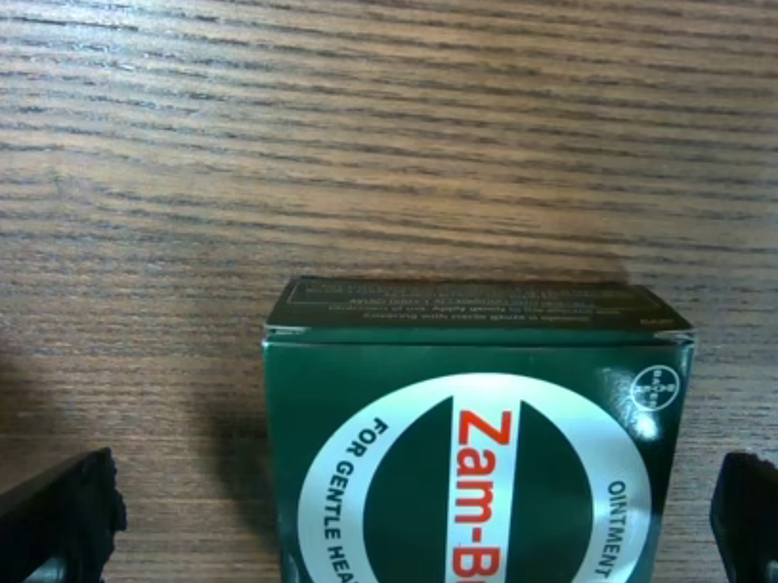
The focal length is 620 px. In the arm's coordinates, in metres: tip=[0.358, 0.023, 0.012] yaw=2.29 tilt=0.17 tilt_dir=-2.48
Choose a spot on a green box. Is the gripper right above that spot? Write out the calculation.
Green box: at (476, 398)
Where the gripper would land: (414, 482)
Error right in the image ≈ 0.008 m
Error up in the image ≈ 0.015 m
Image right, in the arm's axes = (cos(yaw), sin(yaw)) = (cos(2.29), sin(2.29)) = (-0.659, 0.752)
Image up, in the arm's axes = (-sin(yaw), cos(yaw)) = (-0.752, -0.659)
Move = error right * image right + error up * image up = 0.008 * (-0.659, 0.752) + 0.015 * (-0.752, -0.659) = (-0.017, -0.004) m
Goal = tip + move = (0.358, 0.023) + (-0.017, -0.004) = (0.341, 0.019) m
Length of the move = sqrt((-0.017)^2 + (-0.004)^2) = 0.017 m
Lined up (within 0.02 m)? 0.017 < 0.02, so yes
